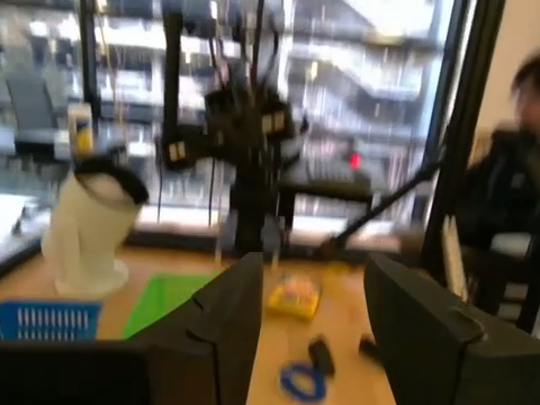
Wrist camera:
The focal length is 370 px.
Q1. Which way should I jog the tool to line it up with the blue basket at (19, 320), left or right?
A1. My answer: left.

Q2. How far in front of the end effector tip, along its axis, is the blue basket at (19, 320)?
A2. 23.8 cm along the approach axis.

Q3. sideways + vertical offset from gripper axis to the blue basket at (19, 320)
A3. Move 30.1 cm to the left and 20.2 cm down.

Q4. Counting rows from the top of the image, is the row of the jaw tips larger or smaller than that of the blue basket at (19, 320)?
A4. The row number is smaller for the jaw tips.

